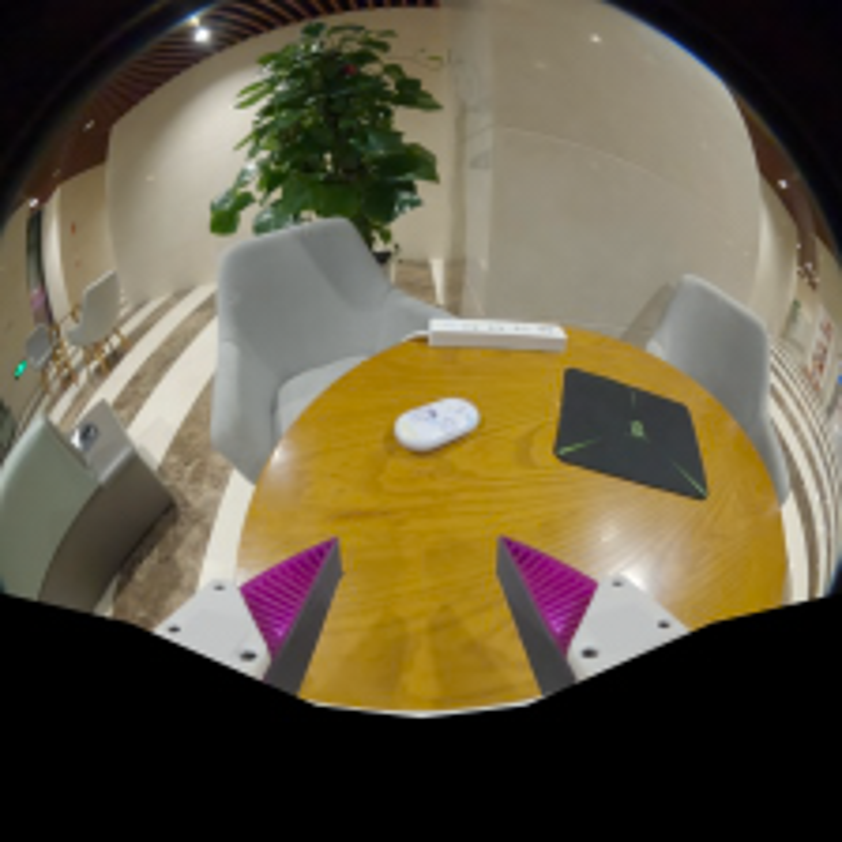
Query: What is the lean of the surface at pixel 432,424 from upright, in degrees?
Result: 81°.
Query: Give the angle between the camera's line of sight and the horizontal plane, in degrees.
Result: 44°.
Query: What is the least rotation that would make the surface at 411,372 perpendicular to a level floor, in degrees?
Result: 90°.
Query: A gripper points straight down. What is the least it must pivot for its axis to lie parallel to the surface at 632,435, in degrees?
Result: 89°.
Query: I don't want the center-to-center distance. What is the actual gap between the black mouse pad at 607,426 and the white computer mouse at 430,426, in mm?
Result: 97 millimeters.
